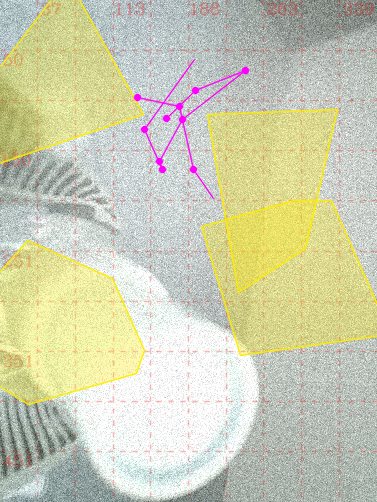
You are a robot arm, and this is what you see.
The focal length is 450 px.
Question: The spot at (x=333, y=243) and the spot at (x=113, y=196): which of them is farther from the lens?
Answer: spot at (x=333, y=243)

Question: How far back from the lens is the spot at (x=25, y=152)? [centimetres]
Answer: 9.1

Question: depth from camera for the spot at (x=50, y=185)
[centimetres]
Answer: 10.1

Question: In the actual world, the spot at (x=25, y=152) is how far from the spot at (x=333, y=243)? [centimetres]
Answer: 48.5

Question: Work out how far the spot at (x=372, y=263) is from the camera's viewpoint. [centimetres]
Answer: 49.0

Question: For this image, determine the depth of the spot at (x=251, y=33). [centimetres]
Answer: 66.6

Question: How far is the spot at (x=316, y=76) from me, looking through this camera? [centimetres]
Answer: 71.4

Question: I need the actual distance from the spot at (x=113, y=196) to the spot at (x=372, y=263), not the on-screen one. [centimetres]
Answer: 28.8

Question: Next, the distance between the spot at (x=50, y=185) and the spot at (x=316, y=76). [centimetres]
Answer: 69.8

